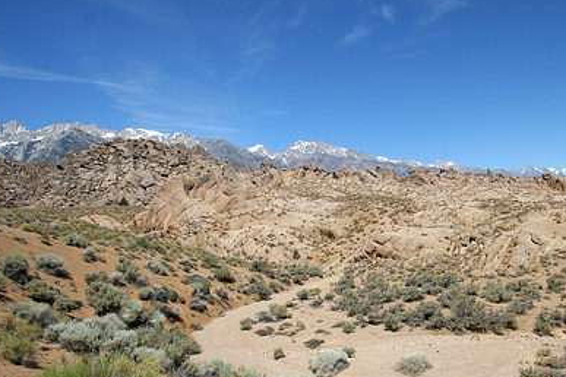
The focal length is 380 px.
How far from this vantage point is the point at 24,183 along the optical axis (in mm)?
81673

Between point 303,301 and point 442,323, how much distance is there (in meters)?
9.57

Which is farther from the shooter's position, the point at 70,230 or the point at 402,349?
the point at 70,230

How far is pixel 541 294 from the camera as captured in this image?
16.9 m

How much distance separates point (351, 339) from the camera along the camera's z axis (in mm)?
16038

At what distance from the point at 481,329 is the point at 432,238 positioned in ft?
46.7

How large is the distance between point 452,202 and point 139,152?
59324mm

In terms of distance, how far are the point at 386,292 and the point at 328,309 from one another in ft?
11.9

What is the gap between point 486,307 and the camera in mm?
16562

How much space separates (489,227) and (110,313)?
29020mm

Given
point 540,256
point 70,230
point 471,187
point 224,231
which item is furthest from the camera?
point 471,187

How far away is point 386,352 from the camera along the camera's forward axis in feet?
45.7

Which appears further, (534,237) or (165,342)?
(534,237)

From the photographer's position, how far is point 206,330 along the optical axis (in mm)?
18558

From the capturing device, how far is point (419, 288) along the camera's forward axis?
20724 millimetres

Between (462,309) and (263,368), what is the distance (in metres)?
10.00

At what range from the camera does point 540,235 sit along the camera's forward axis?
72.3ft

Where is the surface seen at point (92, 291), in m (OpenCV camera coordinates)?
(-7.59, 4.40, 17.07)

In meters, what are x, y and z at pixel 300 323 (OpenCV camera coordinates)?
(0.94, 6.72, 18.19)

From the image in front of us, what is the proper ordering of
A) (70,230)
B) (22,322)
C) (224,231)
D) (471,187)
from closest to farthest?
(22,322)
(70,230)
(224,231)
(471,187)

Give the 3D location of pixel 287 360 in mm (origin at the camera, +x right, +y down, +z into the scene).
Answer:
(216, 6595, 14028)

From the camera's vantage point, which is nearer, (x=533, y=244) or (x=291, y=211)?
(x=533, y=244)

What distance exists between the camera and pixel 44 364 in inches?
313
